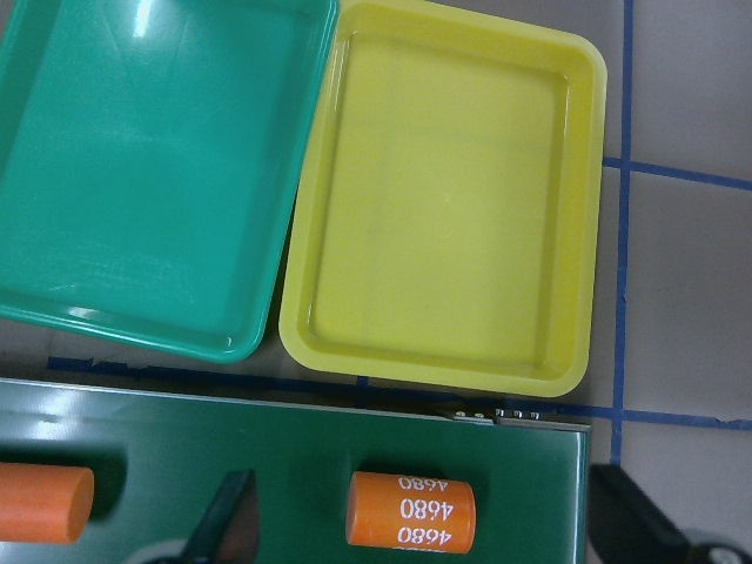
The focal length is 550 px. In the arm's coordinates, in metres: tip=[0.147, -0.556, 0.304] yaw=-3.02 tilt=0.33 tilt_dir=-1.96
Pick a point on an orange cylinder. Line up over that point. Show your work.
Orange cylinder: pixel (395, 511)
Where the gripper would land: (343, 421)
Error right in the image ≈ 0.030 m
Error up in the image ≈ -0.056 m
Image right, in the arm's axes = (cos(yaw), sin(yaw)) = (cos(-3.02), sin(-3.02)) = (-0.993, -0.121)
Image up, in the arm's axes = (-sin(yaw), cos(yaw)) = (0.121, -0.993)
Move = error right × image right + error up × image up = 0.030 × (-0.993, -0.121) + (-0.056) × (0.121, -0.993) = (-0.037, 0.052) m
Target = tip + move = (0.147, -0.556) + (-0.037, 0.052) = (0.110, -0.504) m
Distance to move = √((-0.037)² + 0.052²) = 0.064 m
Lined up before the move (within 0.02 m)? 0.064 ≥ 0.02, so no
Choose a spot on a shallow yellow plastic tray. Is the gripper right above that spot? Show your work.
Shallow yellow plastic tray: pixel (442, 261)
Where the gripper would land: (343, 421)
Error right in the image ≈ 0.094 m
Error up in the image ≈ 0.131 m
Image right, in the arm's axes = (cos(yaw), sin(yaw)) = (cos(-3.02), sin(-3.02)) = (-0.993, -0.121)
Image up, in the arm's axes = (-sin(yaw), cos(yaw)) = (0.121, -0.993)
Move = error right × image right + error up × image up = 0.094 × (-0.993, -0.121) + 0.131 × (0.121, -0.993) = (-0.077, -0.141) m
Target = tip + move = (0.147, -0.556) + (-0.077, -0.141) = (0.070, -0.697) m
Distance to move = √((-0.077)² + (-0.141)²) = 0.161 m
Lined up (within 0.02 m)? 0.161 ≥ 0.02, so no
